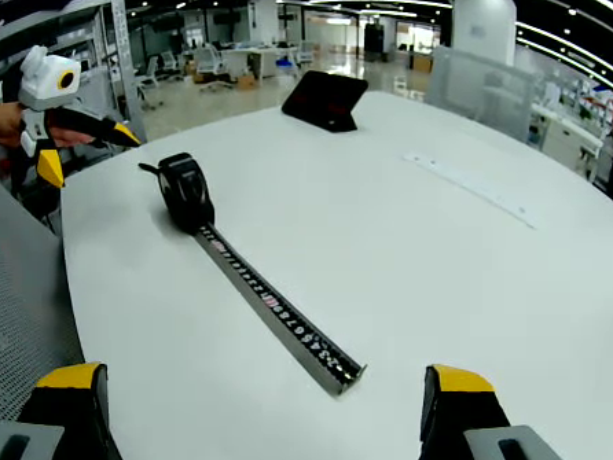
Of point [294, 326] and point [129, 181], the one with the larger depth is point [129, 181].
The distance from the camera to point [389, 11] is four hundred sixty-two centimetres.
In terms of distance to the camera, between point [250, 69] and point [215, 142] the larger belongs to point [250, 69].
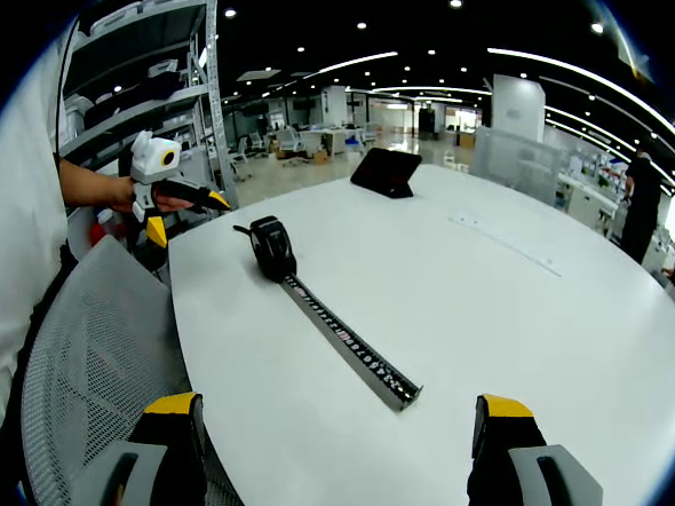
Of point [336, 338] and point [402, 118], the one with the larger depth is point [402, 118].
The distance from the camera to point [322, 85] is five hundred three centimetres.
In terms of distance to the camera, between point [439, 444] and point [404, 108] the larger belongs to point [404, 108].
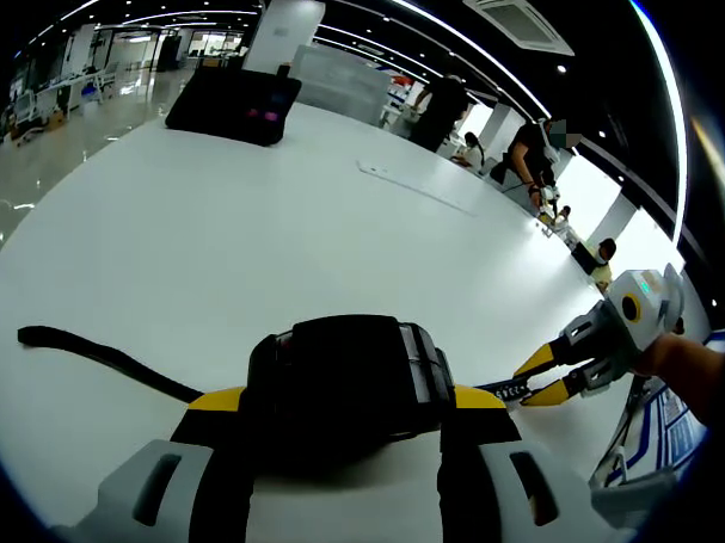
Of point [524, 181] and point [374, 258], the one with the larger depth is point [524, 181].
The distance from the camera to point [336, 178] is thirty-eight centimetres.
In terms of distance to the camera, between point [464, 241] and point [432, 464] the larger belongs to point [464, 241].
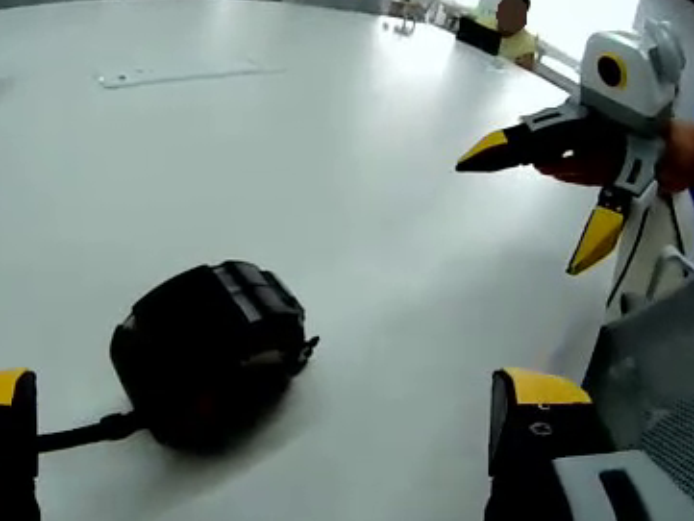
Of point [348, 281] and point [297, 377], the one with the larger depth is point [348, 281].
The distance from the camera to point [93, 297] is twenty-two centimetres.
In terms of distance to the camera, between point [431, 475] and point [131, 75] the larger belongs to point [131, 75].
